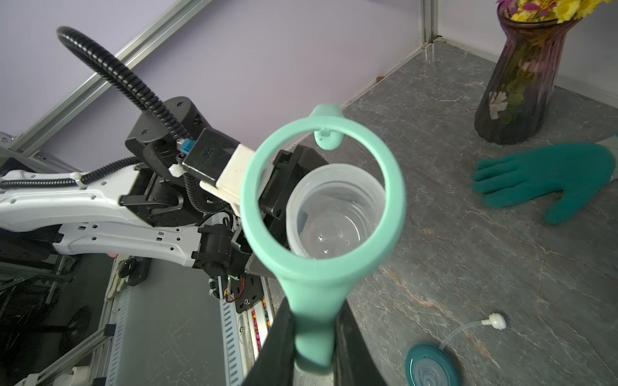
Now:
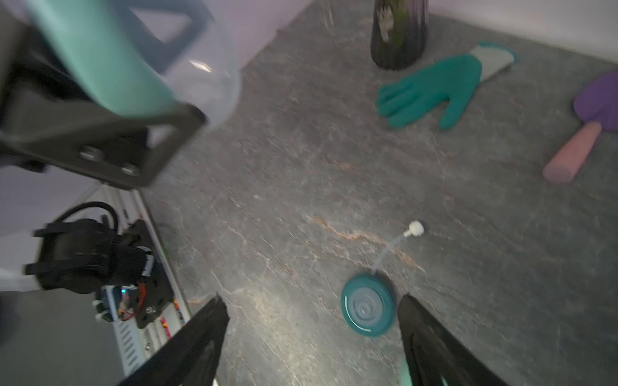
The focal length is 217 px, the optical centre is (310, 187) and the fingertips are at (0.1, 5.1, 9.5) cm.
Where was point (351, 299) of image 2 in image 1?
[416, 364]
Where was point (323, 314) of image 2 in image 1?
[386, 365]
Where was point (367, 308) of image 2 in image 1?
[433, 383]
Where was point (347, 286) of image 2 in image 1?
[414, 350]
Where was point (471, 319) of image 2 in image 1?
out of view
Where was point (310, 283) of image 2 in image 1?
[377, 331]
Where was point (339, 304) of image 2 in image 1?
[403, 362]
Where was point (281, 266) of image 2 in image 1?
[353, 306]
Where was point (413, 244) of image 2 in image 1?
[490, 335]
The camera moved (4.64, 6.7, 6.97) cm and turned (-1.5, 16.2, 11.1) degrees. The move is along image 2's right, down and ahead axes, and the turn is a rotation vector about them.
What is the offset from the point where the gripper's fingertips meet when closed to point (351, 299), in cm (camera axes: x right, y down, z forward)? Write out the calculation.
Match in image 1: (416, 364)
Lens distortion: small, but non-square pixels can throw off triangulation
Depth by eye ≈ 27.4 cm
Right of the camera ≈ 5.1 cm
Down from the camera ≈ 13.2 cm
Offset = (right, down, depth) − fingertips = (5.1, 13.2, 27.4) − (0.1, 5.1, 9.5) = (5.0, 8.1, 17.9) cm
Is that point where the fingertips would close? no
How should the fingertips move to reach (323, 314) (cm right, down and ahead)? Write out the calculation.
Match in image 1: (386, 365)
Lens distortion: small, but non-square pixels can throw off triangulation
Depth by eye ≈ 29.7 cm
Right of the camera ≈ 1.8 cm
Down from the camera ≈ 16.3 cm
Offset = (right, down, depth) − fingertips = (1.8, 16.3, 29.7) − (0.1, 5.1, 9.5) = (1.7, 11.2, 20.2) cm
Is that point where the fingertips would close? no
